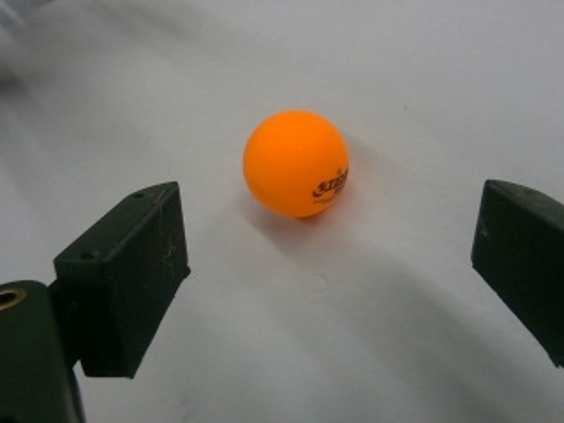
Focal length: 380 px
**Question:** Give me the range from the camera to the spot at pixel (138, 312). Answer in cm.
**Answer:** Approximately 7.7 cm.

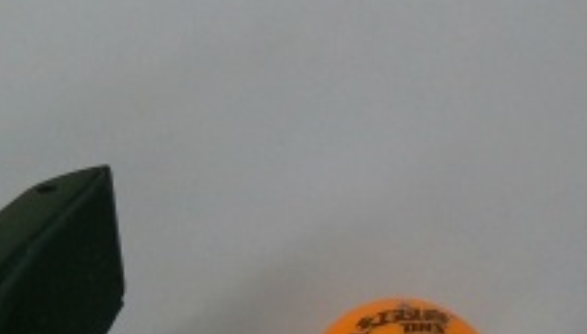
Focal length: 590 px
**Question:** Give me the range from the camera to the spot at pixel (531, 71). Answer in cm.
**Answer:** Approximately 20.1 cm.

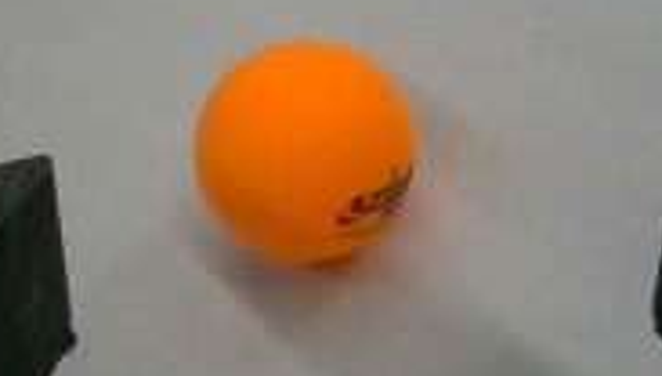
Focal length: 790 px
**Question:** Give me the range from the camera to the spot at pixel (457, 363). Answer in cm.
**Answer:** Approximately 13.7 cm.

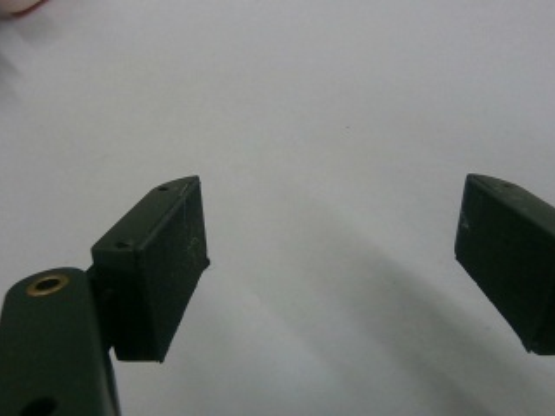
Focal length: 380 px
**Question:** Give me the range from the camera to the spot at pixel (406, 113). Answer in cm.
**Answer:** Approximately 16.9 cm.

